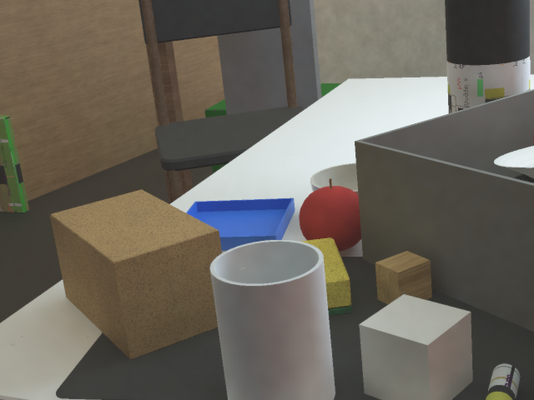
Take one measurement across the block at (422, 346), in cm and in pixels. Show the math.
True span: about 7.6 cm
Edge pixels: (361, 348), (470, 345)
Span in pixels = sqrt((470 - 361)^2 + (348 - 345)^2) = 109 px
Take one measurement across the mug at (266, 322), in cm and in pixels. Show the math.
True span: about 7.5 cm
Edge pixels: (218, 327), (328, 317)
Span in pixels = sqrt((328 - 218)^2 + (327 - 317)^2) = 110 px
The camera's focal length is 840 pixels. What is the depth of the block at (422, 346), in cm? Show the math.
Depth = focal length * true span / span in pixels = 840 * 7.6 / 109 = 58.6 cm
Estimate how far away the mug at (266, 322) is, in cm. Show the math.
Depth = focal length * true span / span in pixels = 840 * 7.5 / 110 = 57.3 cm
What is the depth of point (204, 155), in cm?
206.5
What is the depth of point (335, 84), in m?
3.504
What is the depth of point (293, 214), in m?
0.962
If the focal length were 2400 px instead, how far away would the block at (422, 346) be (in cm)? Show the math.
Depth = focal length * true span / span in pixels = 2400 * 7.6 / 109 = 167.3 cm
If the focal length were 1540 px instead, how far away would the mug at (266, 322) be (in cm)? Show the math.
Depth = focal length * true span / span in pixels = 1540 * 7.5 / 110 = 105.0 cm
